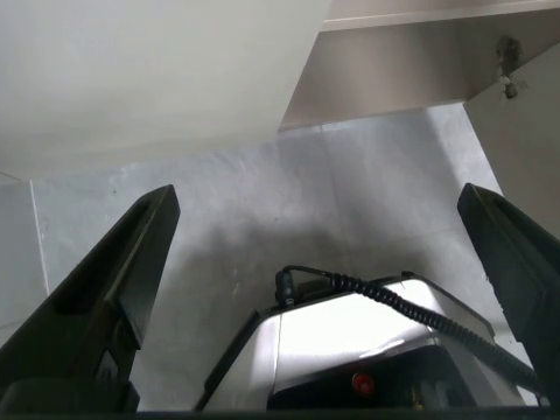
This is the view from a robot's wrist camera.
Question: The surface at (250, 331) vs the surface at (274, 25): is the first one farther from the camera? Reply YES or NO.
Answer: YES

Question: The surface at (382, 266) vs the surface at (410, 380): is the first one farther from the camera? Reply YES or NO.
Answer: YES

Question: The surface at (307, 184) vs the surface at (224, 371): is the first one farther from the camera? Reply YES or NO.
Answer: YES

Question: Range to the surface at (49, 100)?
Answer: 33.6 centimetres

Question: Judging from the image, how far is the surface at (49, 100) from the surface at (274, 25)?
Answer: 20.5 centimetres

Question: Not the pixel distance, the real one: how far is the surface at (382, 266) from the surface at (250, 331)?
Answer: 36.0 centimetres

